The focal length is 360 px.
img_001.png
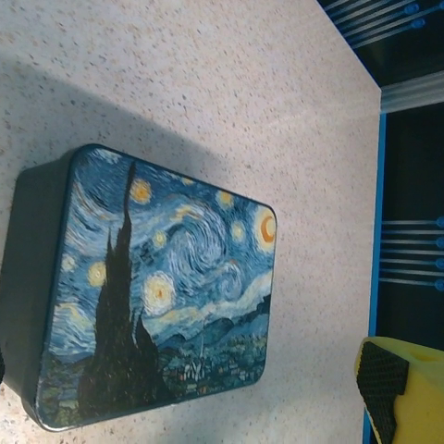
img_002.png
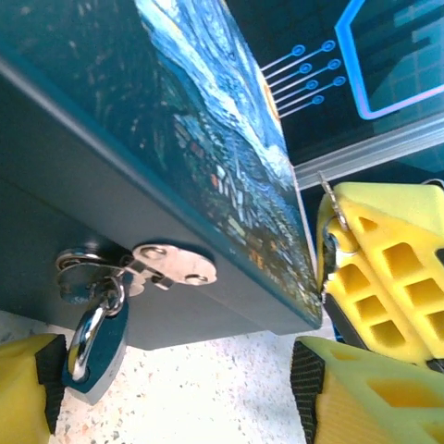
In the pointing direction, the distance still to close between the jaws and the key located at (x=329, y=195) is 5.4 cm.
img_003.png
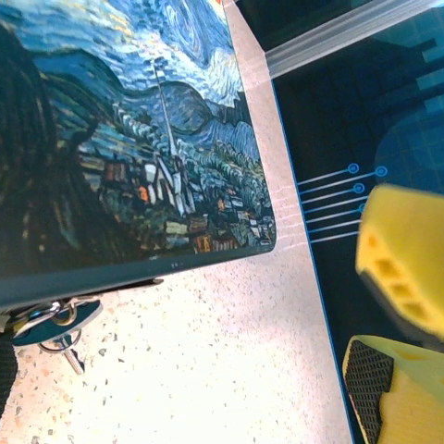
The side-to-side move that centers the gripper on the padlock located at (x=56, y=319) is 3.9 cm left.
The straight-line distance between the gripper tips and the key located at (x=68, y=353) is 5.8 cm.
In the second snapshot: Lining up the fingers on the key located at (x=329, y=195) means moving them 5.5 cm right and 2.2 cm up.
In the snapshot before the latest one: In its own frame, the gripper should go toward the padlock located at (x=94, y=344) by 2.0 cm left and 0.5 cm up.
